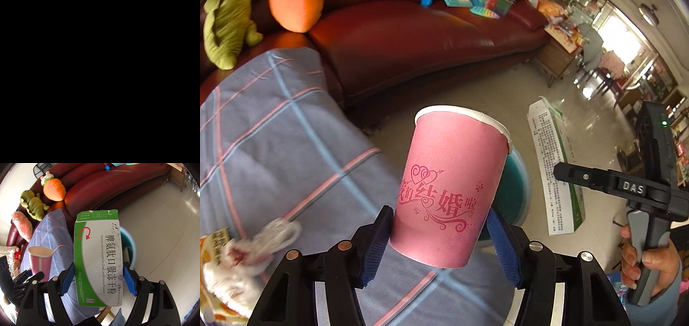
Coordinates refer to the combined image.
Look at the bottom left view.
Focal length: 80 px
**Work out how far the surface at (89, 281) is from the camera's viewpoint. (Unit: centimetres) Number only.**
10.1

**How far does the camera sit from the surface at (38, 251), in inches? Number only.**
6.0

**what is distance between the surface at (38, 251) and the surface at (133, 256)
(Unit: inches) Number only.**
10.6

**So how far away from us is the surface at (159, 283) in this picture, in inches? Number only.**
2.4

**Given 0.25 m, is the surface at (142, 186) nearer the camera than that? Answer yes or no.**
no

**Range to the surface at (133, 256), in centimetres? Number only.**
21.5

